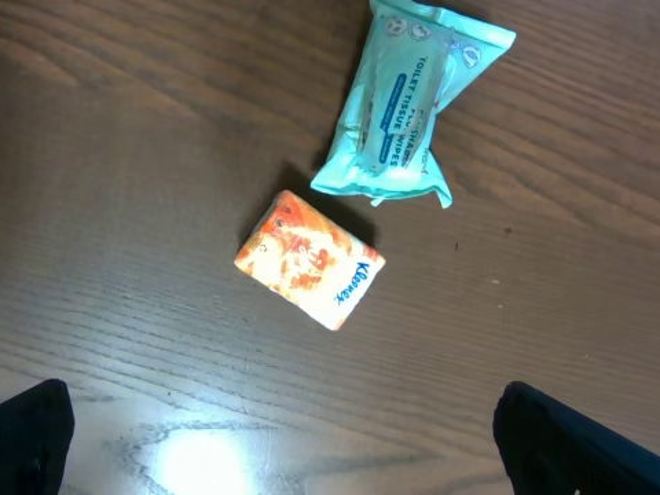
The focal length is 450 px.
- How far from the camera would you say the small orange box at pixel column 303, row 256 is? (in cm)
- 25.6cm.
- Set the gripper width for the small orange box at pixel column 303, row 256: how wide is it? (in cm)
- 5.1cm.
- So how far away from us is the teal wipes pack at pixel column 432, row 48 in this picture? (in cm)
- 24.2cm.
- How distant is the small orange box at pixel column 303, row 256 from the teal wipes pack at pixel column 432, row 48? (in cm)
- 13.4cm.
